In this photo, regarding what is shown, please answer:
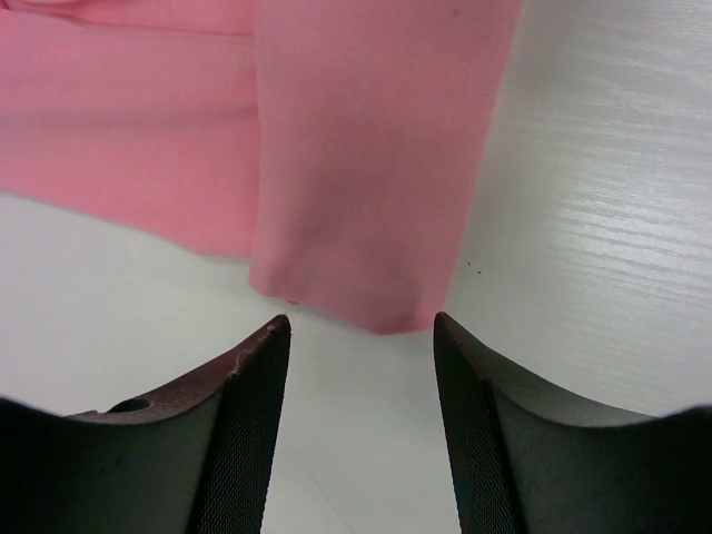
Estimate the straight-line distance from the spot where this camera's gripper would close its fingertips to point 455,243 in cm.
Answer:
4.7

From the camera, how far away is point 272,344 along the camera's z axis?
12.0 centimetres

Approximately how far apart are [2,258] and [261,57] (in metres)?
0.210

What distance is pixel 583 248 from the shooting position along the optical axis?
14.9 centimetres

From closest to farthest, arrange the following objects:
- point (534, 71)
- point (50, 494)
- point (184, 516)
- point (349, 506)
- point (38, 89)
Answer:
point (50, 494) < point (184, 516) < point (534, 71) < point (38, 89) < point (349, 506)

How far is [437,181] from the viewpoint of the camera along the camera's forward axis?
0.153 meters

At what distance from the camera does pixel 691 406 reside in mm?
159

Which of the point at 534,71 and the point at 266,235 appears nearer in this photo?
the point at 534,71

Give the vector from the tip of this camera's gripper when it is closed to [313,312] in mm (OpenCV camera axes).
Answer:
(-20, 0, 44)

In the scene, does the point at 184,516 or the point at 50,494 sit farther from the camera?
the point at 184,516

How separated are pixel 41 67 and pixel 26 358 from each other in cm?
18.8

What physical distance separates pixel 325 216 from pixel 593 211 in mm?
93

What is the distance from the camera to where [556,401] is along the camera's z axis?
3.15 inches

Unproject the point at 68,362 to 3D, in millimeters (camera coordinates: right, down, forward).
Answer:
(-178, 56, 261)

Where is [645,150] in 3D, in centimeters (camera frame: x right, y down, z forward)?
(8.8, -3.6, 13.3)

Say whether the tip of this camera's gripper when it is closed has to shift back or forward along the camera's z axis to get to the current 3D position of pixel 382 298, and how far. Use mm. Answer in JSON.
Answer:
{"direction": "forward", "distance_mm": 24}

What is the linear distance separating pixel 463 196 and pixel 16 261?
0.250m

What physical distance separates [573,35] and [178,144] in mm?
147

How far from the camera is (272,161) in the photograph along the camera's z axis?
0.163m

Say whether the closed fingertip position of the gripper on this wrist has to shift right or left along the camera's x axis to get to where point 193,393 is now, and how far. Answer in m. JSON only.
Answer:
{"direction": "left", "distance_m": 0.031}

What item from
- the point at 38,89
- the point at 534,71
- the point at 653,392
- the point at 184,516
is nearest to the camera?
the point at 184,516

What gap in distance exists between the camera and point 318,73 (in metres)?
0.144

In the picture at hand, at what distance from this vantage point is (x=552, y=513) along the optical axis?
0.201ft

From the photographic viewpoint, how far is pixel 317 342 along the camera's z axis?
19.7 centimetres

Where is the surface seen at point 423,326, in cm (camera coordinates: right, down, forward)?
(2.5, 2.3, 17.6)

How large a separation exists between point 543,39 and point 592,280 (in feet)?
0.265

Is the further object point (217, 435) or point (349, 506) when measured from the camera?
point (349, 506)
